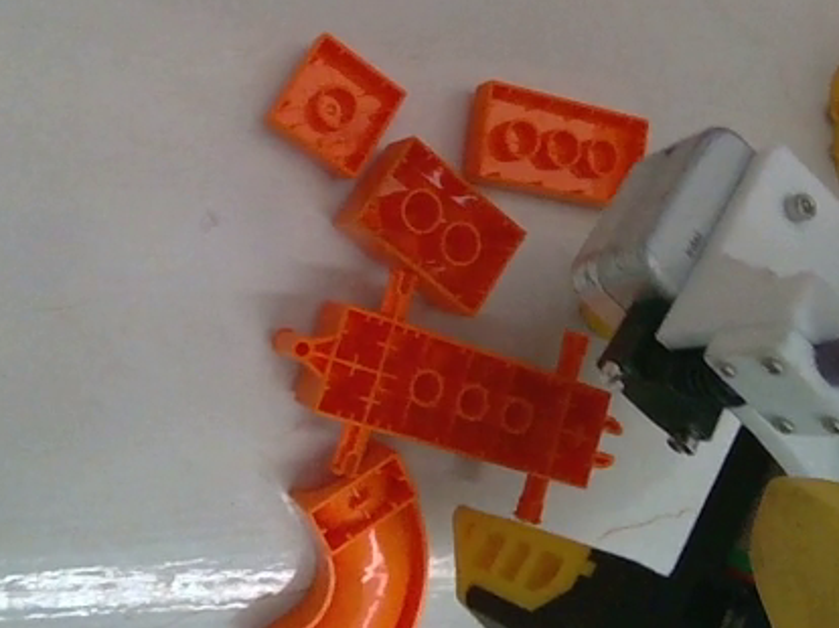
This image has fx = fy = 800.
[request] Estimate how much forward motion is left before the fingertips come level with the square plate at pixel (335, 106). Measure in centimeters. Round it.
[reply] About 16 cm.
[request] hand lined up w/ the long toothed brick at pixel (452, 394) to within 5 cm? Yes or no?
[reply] No.
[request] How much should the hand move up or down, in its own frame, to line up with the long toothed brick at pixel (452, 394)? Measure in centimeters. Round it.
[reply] 7 cm down.
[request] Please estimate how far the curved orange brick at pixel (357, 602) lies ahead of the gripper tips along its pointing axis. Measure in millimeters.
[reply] About 92 mm.
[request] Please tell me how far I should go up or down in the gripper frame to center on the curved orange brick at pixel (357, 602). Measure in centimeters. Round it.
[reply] 13 cm down.
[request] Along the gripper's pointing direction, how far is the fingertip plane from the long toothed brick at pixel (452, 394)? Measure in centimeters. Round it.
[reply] About 12 cm.
